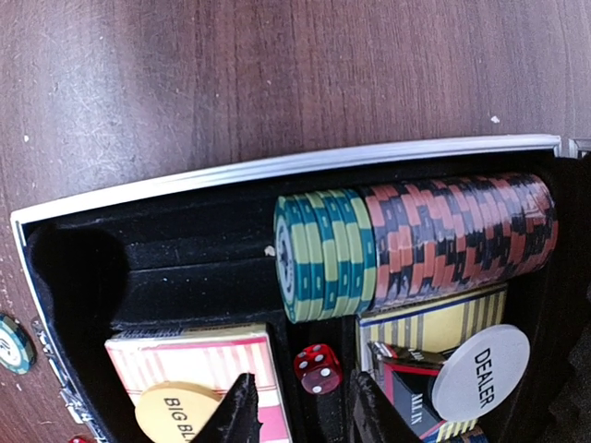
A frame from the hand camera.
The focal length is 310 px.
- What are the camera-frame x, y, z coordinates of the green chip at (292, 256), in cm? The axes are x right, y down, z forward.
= (-0.2, 1.0, 8.3)
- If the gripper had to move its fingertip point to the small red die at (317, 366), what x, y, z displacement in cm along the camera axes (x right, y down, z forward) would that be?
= (0.5, 0.2, 2.0)
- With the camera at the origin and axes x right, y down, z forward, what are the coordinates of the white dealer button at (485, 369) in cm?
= (7.2, 5.8, 9.7)
